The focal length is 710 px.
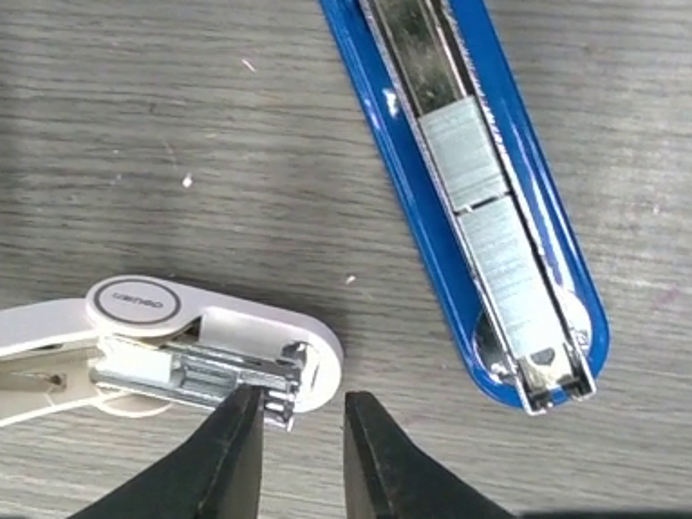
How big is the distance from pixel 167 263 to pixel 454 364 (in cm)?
8.2

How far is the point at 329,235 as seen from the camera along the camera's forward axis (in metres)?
0.185

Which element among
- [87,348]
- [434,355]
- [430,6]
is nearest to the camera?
[430,6]

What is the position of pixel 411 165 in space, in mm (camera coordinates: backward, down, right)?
(-169, -22, 15)

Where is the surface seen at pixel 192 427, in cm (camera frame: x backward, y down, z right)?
(-20.3, 4.9, -4.5)

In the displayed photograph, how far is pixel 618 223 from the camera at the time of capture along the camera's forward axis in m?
0.178

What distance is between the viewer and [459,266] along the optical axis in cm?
17.4

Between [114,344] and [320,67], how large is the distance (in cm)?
8.3

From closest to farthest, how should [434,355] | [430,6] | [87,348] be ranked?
[430,6] < [87,348] < [434,355]

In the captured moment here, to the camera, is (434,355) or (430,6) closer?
(430,6)

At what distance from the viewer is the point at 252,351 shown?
18.2 centimetres

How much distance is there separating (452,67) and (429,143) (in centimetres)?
1.6

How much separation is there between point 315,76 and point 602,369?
10.5 cm

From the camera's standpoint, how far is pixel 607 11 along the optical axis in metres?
0.168

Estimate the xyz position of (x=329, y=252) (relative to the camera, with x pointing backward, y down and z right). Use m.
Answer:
(-0.186, -0.002, -0.004)

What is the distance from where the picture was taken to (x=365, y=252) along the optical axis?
185 millimetres

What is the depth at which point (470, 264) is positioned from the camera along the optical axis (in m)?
0.151

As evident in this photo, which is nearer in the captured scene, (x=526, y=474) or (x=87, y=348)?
(x=87, y=348)

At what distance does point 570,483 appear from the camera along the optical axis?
0.194 m

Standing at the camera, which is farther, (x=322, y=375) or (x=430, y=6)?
(x=322, y=375)

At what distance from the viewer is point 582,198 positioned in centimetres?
17.7

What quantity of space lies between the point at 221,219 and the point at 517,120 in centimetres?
7.8

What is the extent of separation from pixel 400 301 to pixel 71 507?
123 millimetres
